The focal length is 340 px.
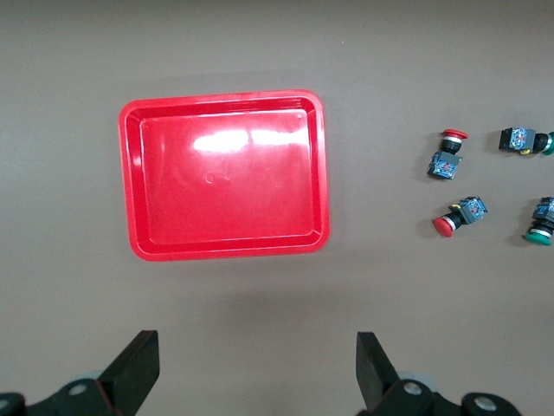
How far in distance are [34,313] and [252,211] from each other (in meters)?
0.432

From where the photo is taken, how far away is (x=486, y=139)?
1.863 feet

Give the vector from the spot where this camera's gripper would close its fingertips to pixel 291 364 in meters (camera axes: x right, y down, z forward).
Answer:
(0.031, 0.212, 0.437)

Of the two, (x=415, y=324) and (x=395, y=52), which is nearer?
(x=395, y=52)

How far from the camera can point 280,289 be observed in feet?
1.933

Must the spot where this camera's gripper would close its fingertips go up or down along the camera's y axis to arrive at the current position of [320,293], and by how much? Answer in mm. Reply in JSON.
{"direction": "down", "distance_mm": 81}

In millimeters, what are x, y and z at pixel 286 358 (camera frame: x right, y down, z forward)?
(13, 263, 600)

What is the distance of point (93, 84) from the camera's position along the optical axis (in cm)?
55.8

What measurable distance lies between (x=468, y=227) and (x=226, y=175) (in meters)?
0.430

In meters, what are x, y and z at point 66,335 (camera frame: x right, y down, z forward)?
(-0.384, 0.223, 0.597)

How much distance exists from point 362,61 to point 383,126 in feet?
0.376

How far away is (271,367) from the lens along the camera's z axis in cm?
60.2

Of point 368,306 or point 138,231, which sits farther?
point 368,306

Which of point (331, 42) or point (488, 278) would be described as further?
point (488, 278)

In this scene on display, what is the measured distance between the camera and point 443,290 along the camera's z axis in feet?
1.937

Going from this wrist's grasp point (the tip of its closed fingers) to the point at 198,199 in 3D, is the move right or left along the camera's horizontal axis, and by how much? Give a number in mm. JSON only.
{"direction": "left", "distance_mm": 128}

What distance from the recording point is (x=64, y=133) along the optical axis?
22.26 inches

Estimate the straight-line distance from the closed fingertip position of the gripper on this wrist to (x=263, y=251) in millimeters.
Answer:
393

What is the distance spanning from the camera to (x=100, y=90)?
559mm

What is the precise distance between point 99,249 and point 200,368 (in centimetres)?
27.9

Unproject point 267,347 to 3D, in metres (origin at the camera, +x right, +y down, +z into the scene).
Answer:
(-0.023, 0.242, 0.599)

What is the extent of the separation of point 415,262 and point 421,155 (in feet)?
0.606

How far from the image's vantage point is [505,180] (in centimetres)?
57.4

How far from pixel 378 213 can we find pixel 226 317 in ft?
1.061

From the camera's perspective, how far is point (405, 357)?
60.0 cm
